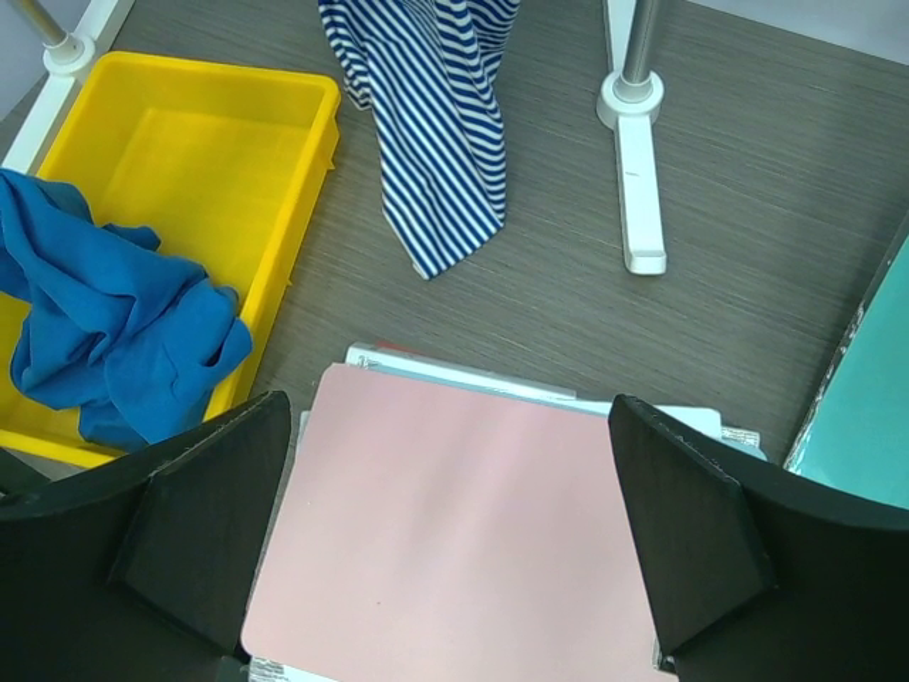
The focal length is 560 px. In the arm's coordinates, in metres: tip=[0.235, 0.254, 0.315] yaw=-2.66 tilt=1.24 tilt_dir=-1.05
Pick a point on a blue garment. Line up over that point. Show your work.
Blue garment: at (131, 340)
Where the gripper would land: (491, 501)
Gap right in the image ≈ -0.278 m
Gap up in the image ≈ 0.117 m
Image right, in the arm's axes = (cos(yaw), sin(yaw)) = (cos(-2.66), sin(-2.66)) = (-0.886, -0.463)
Image up, in the arm's axes = (-sin(yaw), cos(yaw)) = (0.463, -0.886)
Move = gap right · image right + gap up · image up = -0.278 · (-0.886, -0.463) + 0.117 · (0.463, -0.886) = (0.300, 0.025) m
New position = tip + move = (0.235, 0.254) + (0.300, 0.025) = (0.535, 0.279) m
Length of the move = √(0.300² + 0.025²) = 0.301 m
Already lined up (within 0.02 m)? 0.301 ≥ 0.02, so no
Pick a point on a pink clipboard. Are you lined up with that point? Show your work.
Pink clipboard: at (449, 543)
Where the gripper would land: (491, 501)
Gap right in the image ≈ -0.030 m
Gap up in the image ≈ -0.029 m
Image right, in the arm's axes = (cos(yaw), sin(yaw)) = (cos(-2.66), sin(-2.66)) = (-0.886, -0.463)
Image up, in the arm's axes = (-sin(yaw), cos(yaw)) = (0.463, -0.886)
Move = gap right · image right + gap up · image up = -0.030 · (-0.886, -0.463) + (-0.029) · (0.463, -0.886) = (0.013, 0.040) m
New position = tip + move = (0.235, 0.254) + (0.013, 0.040) = (0.248, 0.294) m
Length of the move = √(0.013² + 0.040²) = 0.042 m
Lined up (within 0.02 m)? 0.042 ≥ 0.02, so no
